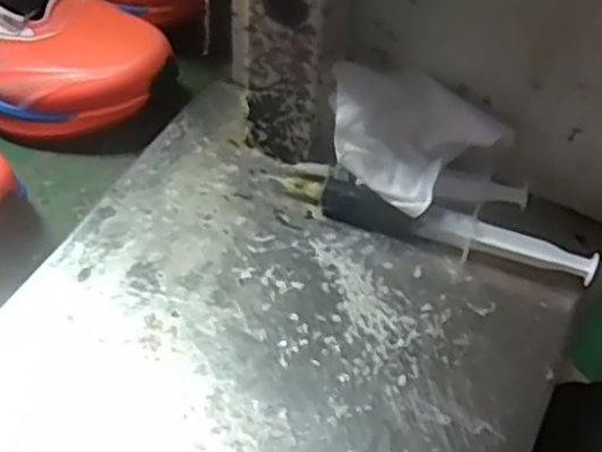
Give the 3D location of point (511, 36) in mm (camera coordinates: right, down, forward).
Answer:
(95, -85, 349)

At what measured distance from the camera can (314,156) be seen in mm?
404

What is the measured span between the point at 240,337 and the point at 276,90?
126 millimetres

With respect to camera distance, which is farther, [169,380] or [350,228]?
[350,228]

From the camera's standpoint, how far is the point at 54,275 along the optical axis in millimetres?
359

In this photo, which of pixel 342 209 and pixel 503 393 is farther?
pixel 342 209

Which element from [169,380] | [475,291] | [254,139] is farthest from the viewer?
[254,139]

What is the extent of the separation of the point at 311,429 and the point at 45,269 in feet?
0.50

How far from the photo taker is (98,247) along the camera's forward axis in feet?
1.21

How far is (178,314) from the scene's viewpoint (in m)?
0.34

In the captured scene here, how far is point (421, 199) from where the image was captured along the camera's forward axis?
1.200ft

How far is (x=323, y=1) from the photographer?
333 mm

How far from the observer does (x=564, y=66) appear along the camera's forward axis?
1.139ft

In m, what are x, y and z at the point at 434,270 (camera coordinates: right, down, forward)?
(0.066, 0.022, 0.373)

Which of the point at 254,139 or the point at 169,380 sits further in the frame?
the point at 254,139

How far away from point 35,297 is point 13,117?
0.14 meters

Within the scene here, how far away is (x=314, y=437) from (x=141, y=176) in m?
0.17

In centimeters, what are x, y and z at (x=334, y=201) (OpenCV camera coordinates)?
(1.7, -1.2, 38.4)

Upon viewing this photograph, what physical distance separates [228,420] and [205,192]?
13.0cm

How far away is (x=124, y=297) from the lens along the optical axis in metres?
0.35

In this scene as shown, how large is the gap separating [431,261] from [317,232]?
0.06 meters

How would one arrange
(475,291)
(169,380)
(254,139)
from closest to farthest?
1. (169,380)
2. (475,291)
3. (254,139)

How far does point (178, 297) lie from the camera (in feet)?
1.15
